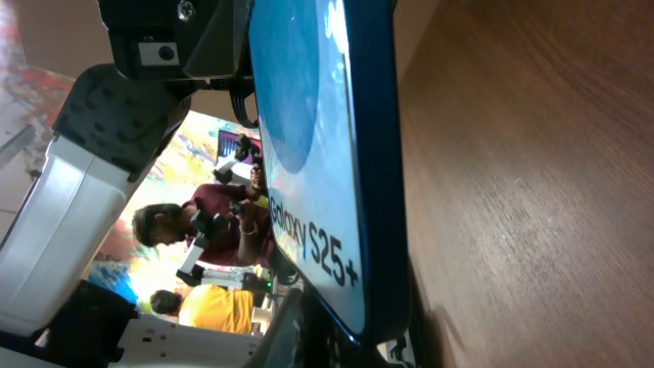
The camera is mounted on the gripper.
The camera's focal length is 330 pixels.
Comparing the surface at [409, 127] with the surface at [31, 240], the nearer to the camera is the surface at [31, 240].
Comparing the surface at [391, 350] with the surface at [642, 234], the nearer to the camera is the surface at [642, 234].
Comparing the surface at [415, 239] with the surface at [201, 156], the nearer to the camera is the surface at [415, 239].
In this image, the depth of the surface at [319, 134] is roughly 6.0 cm.
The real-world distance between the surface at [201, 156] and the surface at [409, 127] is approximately 242.6 cm.
